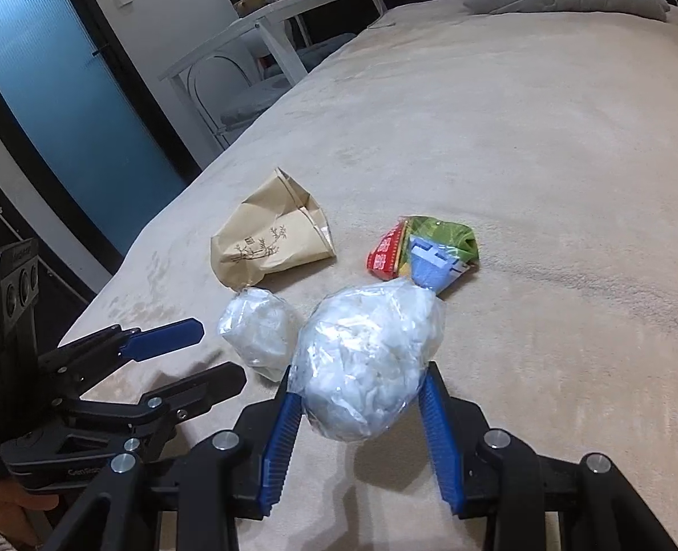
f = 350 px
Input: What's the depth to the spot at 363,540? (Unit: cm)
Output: 13.3 centimetres
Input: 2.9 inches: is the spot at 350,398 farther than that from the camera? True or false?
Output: True
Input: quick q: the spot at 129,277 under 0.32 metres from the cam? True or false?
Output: False
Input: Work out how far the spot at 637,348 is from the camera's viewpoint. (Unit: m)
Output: 0.126 metres
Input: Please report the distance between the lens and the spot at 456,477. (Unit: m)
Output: 0.065 metres
